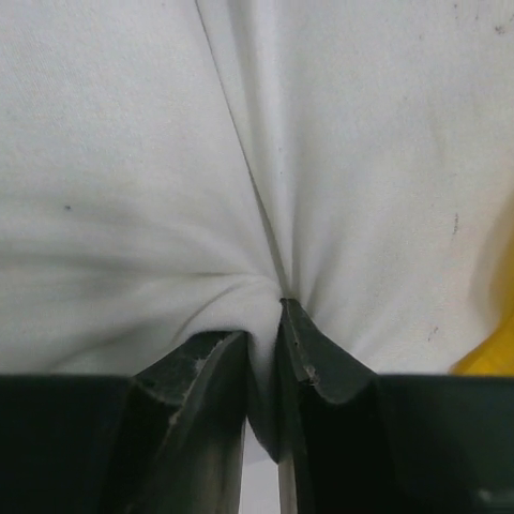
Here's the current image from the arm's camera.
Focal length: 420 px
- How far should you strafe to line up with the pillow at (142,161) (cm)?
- For the pillow at (142,161): 3.1 centimetres to the left.
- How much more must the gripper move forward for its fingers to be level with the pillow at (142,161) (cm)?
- 1.0 centimetres from the fingertips.
